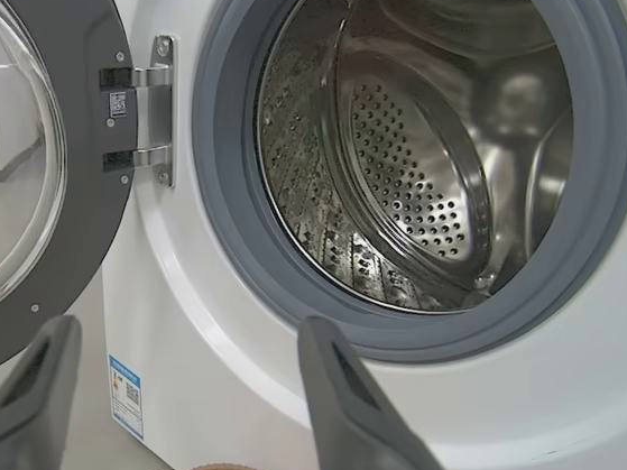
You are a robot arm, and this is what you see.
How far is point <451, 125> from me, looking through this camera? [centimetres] about 80.1 centimetres
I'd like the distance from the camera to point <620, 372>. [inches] about 15.1 inches
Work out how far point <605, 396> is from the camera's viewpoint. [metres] about 0.390 metres
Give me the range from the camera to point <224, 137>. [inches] about 21.5 inches
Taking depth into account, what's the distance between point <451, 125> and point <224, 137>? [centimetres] about 36.6 centimetres
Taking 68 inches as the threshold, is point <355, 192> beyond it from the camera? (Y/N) N
